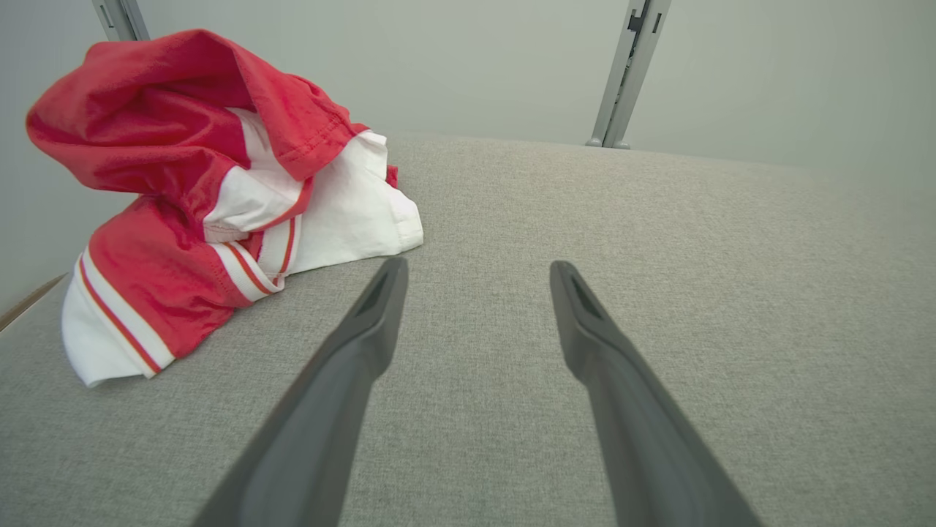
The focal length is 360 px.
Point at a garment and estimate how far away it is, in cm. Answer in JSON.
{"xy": [211, 197], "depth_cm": 20.1}
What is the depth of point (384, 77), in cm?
76.1
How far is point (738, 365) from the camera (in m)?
0.222
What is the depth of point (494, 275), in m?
0.264
